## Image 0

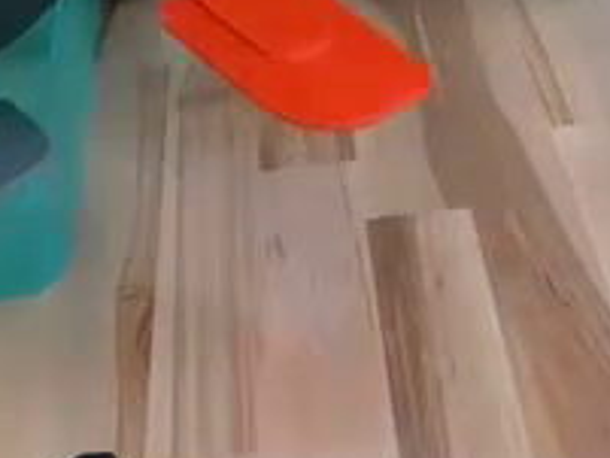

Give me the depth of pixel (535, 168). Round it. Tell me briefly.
Approximately 43 centimeters.

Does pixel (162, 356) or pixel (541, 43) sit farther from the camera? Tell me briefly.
That would be pixel (541, 43).

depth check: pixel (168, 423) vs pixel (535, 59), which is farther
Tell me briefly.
pixel (535, 59)

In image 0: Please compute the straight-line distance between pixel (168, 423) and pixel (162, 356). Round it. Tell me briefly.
My estimate is 3 centimeters.

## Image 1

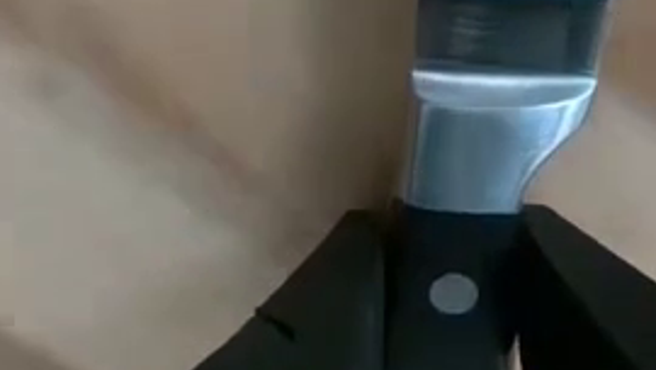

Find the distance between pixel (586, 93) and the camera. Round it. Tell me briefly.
I'd estimate 9 centimeters.

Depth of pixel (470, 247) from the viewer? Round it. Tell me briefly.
Maybe 10 centimeters.

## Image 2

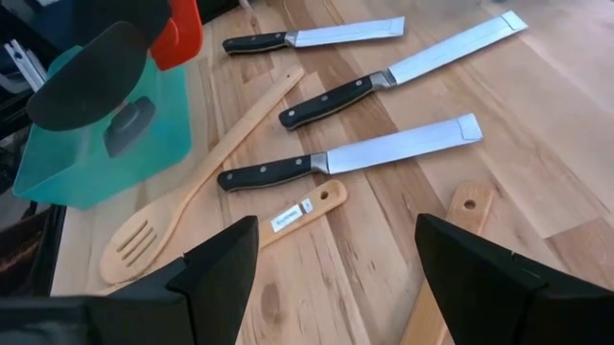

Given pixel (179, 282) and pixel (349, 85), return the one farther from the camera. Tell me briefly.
Pixel (349, 85), by depth.

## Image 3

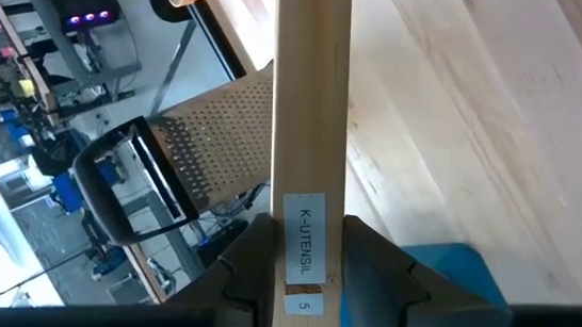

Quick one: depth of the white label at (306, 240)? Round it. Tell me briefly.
About 10 centimeters.

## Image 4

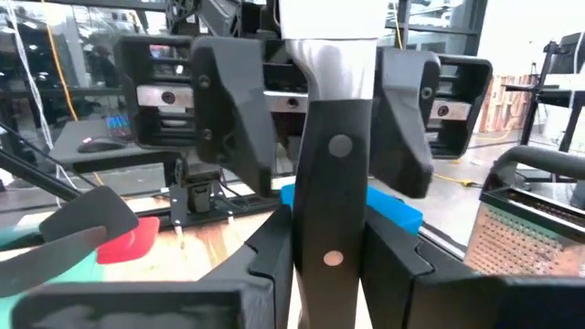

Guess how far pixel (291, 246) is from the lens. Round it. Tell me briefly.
Looks like 8 centimeters.

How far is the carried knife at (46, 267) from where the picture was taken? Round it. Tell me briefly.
35 centimeters from the camera.

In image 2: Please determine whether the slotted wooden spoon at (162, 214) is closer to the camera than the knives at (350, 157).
no

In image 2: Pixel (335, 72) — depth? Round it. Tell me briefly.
Roughly 34 centimeters.

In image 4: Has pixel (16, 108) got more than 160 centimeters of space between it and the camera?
yes

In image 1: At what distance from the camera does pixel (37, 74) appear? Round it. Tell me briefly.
It's 11 centimeters away.

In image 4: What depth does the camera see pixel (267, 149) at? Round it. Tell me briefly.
Estimated at 9 centimeters.

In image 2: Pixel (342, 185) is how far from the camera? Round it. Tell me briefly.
Roughly 27 centimeters from the viewpoint.

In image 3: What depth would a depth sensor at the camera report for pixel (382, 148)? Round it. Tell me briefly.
It's about 35 centimeters away.

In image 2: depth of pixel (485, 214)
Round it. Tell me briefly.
About 22 centimeters.

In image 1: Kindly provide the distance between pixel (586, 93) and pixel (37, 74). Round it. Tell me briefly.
Best guess: 7 centimeters.

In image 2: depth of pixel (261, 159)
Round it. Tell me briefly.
The depth is 32 centimeters.

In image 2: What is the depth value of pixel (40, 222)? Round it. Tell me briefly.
Close to 40 centimeters.

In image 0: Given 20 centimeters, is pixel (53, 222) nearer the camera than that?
no

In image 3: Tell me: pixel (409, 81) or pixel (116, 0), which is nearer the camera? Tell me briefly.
Pixel (409, 81) is closer to the camera.

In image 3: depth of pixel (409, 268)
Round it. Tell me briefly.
Pixel (409, 268) sits about 7 centimeters away.

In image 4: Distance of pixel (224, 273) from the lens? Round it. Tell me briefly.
I'd say 6 centimeters.

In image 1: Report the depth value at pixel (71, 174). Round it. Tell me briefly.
Roughly 12 centimeters.

